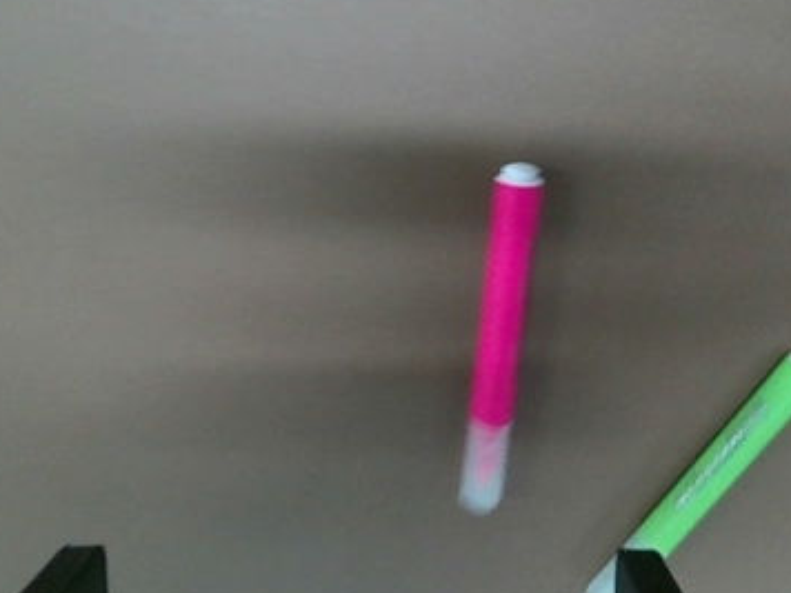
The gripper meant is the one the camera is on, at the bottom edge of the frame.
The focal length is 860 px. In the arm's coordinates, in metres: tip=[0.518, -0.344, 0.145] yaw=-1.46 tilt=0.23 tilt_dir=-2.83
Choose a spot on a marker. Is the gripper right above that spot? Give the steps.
Marker: pixel (505, 323)
Where the gripper would land: (368, 284)
Error right in the image ≈ 0.048 m
Error up in the image ≈ -0.012 m
Image right, in the arm's axes = (cos(yaw), sin(yaw)) = (cos(-1.46), sin(-1.46)) = (0.111, -0.994)
Image up, in the arm's axes = (-sin(yaw), cos(yaw)) = (0.994, 0.111)
Move = error right × image right + error up × image up = 0.048 × (0.111, -0.994) + (-0.012) × (0.994, 0.111) = (-0.007, -0.049) m
New position = tip + move = (0.518, -0.344) + (-0.007, -0.049) = (0.511, -0.393) m
Distance to move = √((-0.007)² + (-0.049)²) = 0.049 m
Lined up (within 0.02 m)? 0.049 ≥ 0.02, so no
